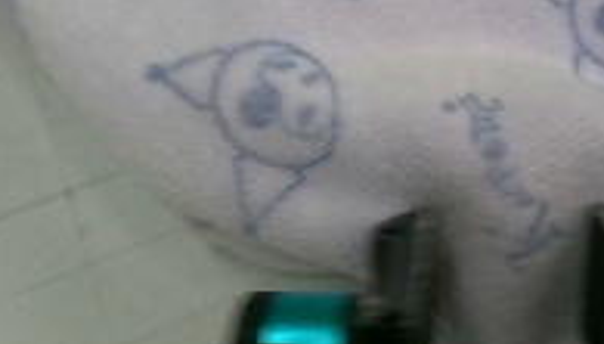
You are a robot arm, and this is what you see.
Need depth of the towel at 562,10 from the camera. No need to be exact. Approx. 5 inches.
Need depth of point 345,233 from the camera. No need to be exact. Approx. 4 inches.
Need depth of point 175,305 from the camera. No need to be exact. Approx. 5 inches.
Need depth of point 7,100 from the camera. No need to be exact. Approx. 7 inches.
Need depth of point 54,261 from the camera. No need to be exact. Approx. 6 inches.
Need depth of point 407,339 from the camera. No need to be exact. Approx. 3 inches.
